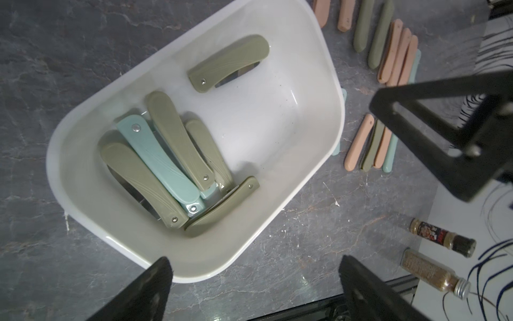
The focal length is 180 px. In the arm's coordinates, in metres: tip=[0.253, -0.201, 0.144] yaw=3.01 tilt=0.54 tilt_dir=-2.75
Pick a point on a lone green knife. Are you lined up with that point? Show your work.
Lone green knife: pixel (228, 63)
Spot straight below the gripper: (205, 190)
Gap right in the image: about 0.034 m
Gap up in the image: about 0.126 m
Image right, in the arm's axes = (cos(yaw), sin(yaw)) = (cos(3.01), sin(3.01)) = (-0.991, 0.131)
Image up, in the arm's axes = (-sin(yaw), cos(yaw)) = (-0.131, -0.991)
Move = gap right * image right + gap up * image up = 0.034 * (-0.991, 0.131) + 0.126 * (-0.131, -0.991) = (-0.050, -0.120) m
Target = tip + move = (0.253, -0.201) + (-0.050, -0.120) = (0.203, -0.321) m
Distance to move = sqrt((-0.050)^2 + (-0.120)^2) = 0.130 m
Lined up (within 0.02 m)? 0.130 >= 0.02, so no
